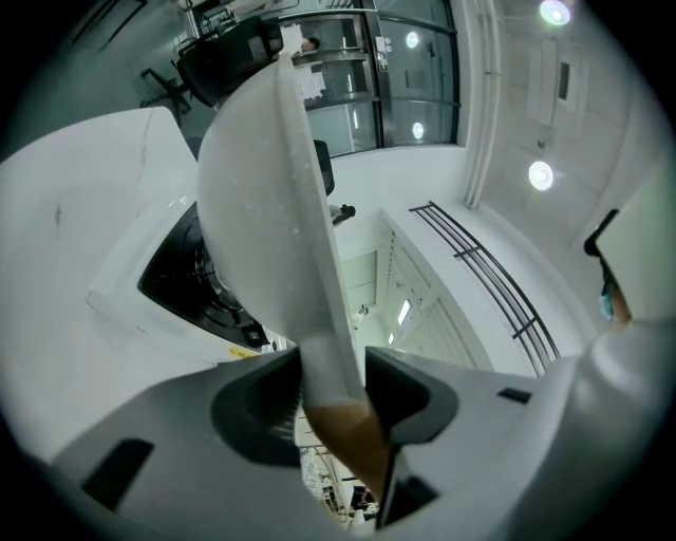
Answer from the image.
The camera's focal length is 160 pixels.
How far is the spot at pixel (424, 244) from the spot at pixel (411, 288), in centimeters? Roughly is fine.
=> It's about 135 centimeters.
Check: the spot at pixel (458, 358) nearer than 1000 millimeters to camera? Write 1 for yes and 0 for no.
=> 0
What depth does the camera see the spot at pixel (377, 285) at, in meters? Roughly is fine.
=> 5.19 meters from the camera.
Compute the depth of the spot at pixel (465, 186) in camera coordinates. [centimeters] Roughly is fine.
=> About 300 centimeters.
